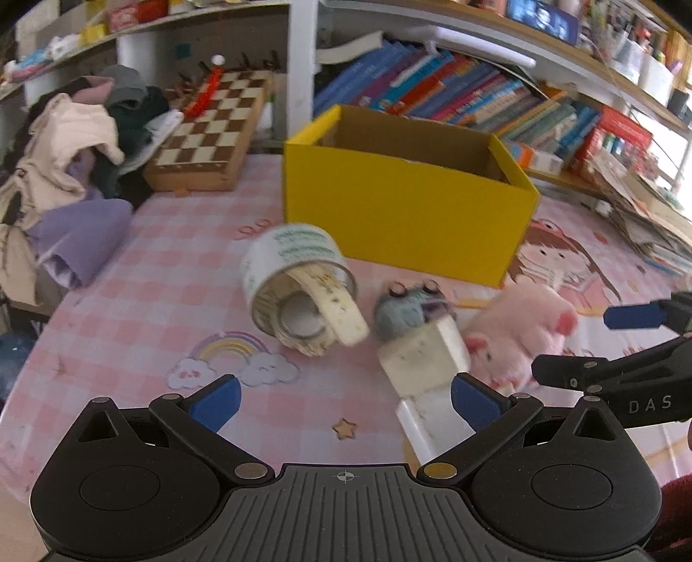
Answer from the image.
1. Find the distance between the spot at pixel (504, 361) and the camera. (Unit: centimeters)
19.7
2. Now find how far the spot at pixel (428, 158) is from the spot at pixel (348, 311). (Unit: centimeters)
33.6
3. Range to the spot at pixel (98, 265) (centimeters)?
28.5
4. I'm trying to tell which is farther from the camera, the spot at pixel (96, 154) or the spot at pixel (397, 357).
spot at pixel (96, 154)
